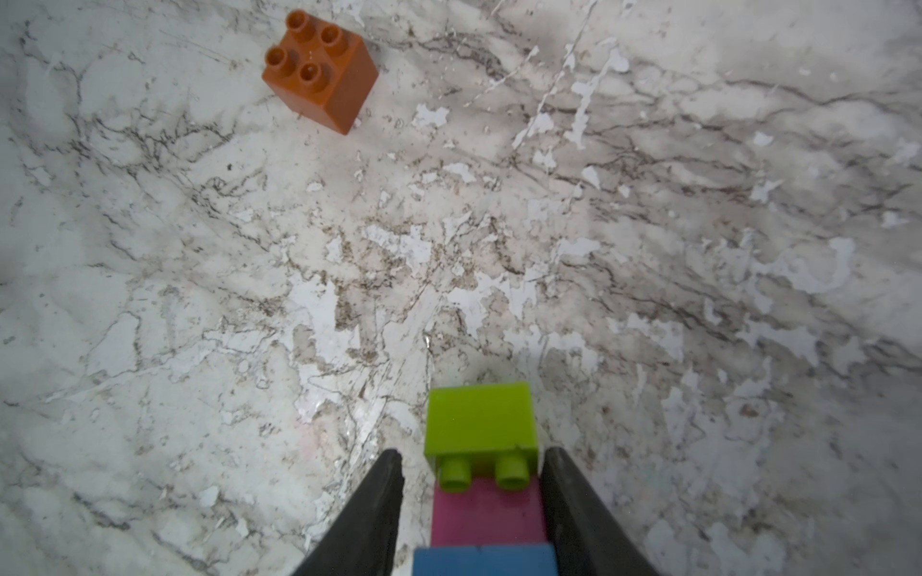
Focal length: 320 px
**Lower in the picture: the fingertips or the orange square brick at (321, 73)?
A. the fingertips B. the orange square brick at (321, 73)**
A

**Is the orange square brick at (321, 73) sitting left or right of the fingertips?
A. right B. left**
B

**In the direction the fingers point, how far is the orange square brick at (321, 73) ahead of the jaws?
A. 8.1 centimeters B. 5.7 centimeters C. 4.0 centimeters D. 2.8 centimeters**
A

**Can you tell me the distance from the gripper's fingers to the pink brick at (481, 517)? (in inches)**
0.5 inches

